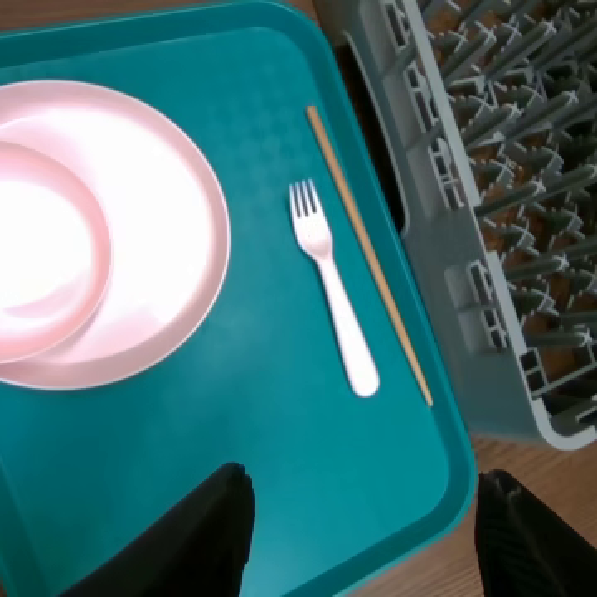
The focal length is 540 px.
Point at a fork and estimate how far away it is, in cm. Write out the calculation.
Position in the image: (307, 213)
Edges: (297, 185), (367, 397)
Apparent size = sqrt((367 - 297)^2 + (397 - 185)^2) = 223 px
Actual size ≈ 16.1 cm
Distance = focal length * actual size / apparent size = 540 * 16.1 / 223 = 39.0 cm
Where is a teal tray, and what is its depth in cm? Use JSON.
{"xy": [78, 463], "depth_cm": 32.9}
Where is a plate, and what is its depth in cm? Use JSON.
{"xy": [145, 171], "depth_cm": 35.0}
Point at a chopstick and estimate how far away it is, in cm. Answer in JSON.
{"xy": [310, 110], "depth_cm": 39.7}
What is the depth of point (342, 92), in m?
0.395
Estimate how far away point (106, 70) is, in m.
0.353
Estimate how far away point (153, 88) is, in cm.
36.1
